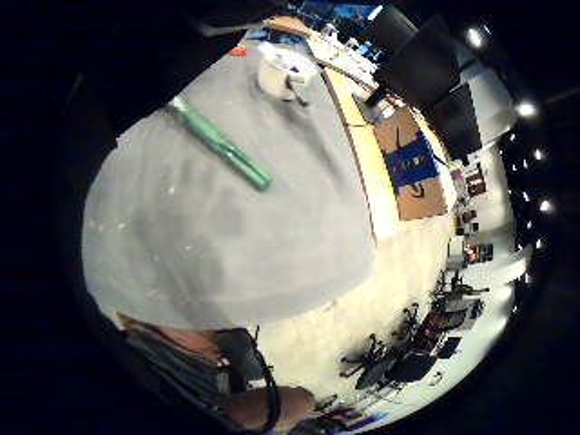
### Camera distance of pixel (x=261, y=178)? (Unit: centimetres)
Pixel (x=261, y=178) sits about 18.8 centimetres away.

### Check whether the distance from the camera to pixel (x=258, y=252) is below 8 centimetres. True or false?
false

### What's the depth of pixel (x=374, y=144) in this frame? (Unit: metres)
0.374 metres or so.

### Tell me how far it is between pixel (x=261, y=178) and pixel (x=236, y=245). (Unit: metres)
Roughly 0.094 metres in a straight line.

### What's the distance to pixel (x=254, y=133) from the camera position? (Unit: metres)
That's 0.207 metres.

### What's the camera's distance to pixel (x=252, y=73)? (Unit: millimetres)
Pixel (x=252, y=73) sits about 232 millimetres away.

